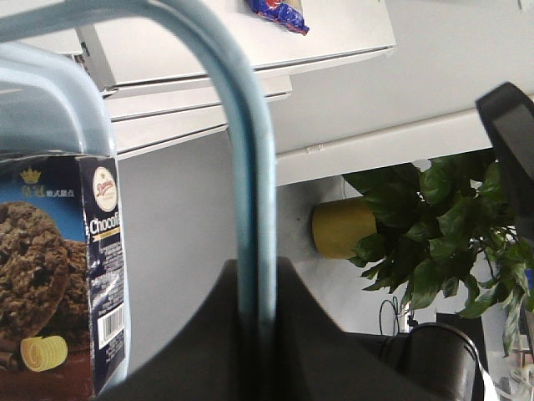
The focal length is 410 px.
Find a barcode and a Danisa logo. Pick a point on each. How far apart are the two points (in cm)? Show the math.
Barcode: at (112, 322), depth ≈ 22.3 cm
Danisa logo: at (104, 188), depth ≈ 21.4 cm
Offset across the image ≈ 7.2 cm
Depth offset = 22.3 - 21.4 = 0.9 cm
Distance = √(offset across the image² + depth offset²) = √(7.2² + 0.9²) = 7.3 cm
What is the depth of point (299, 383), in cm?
7.5
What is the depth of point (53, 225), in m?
0.206
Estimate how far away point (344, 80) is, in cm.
116.9
